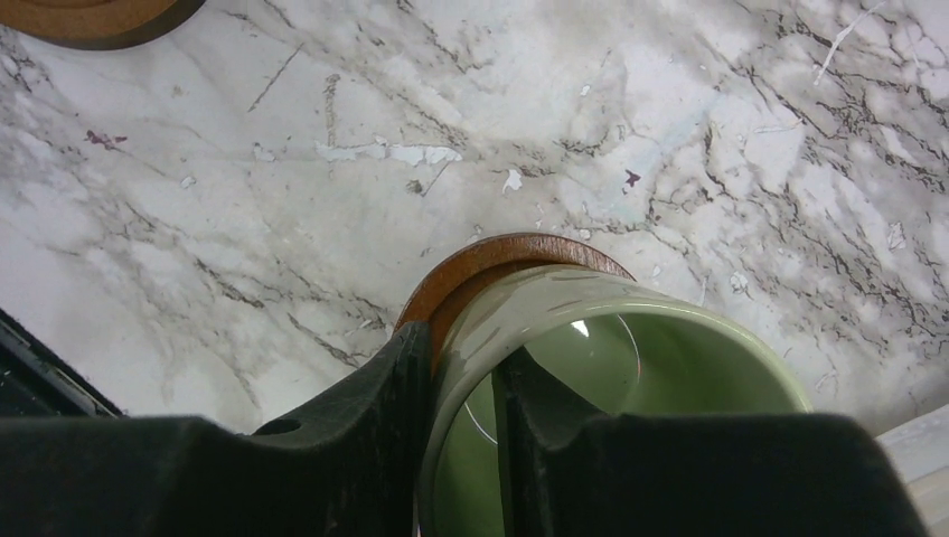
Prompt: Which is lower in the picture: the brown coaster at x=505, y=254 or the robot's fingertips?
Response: The robot's fingertips.

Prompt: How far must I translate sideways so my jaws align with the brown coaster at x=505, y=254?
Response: 1.6 cm to the right.

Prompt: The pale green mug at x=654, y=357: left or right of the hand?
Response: Right.

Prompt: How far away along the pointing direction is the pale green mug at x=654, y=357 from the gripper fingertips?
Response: 0.8 cm.

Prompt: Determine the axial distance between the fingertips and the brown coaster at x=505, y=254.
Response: 4.2 cm.

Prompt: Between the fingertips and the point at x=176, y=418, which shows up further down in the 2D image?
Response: The point at x=176, y=418.

